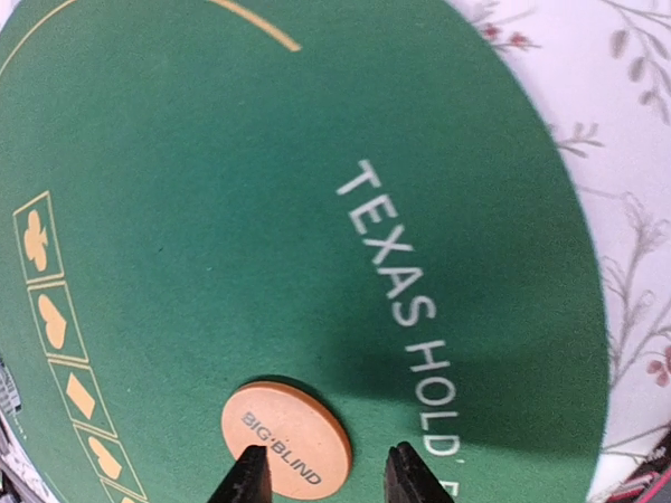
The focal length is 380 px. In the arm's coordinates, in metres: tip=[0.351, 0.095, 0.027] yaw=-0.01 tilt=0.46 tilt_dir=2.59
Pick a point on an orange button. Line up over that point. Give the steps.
Orange button: at (277, 417)
Where the gripper would land: (348, 426)
Gap right in the image: about -0.023 m
Gap up in the image: about -0.001 m
Image right, in the arm's axes = (cos(yaw), sin(yaw)) = (cos(-0.01), sin(-0.01)) = (1.000, -0.010)
Image up, in the arm's axes = (-sin(yaw), cos(yaw)) = (0.010, 1.000)
Move = gap right * image right + gap up * image up = -0.023 * (1.000, -0.010) + (-0.001) * (0.010, 1.000) = (-0.023, -0.001) m
Target = tip + move = (0.351, 0.095) + (-0.023, -0.001) = (0.328, 0.094) m
Length of the move = sqrt((-0.023)^2 + (-0.001)^2) = 0.023 m
Lined up before moving (within 0.02 m)? 0.023 >= 0.02, so no
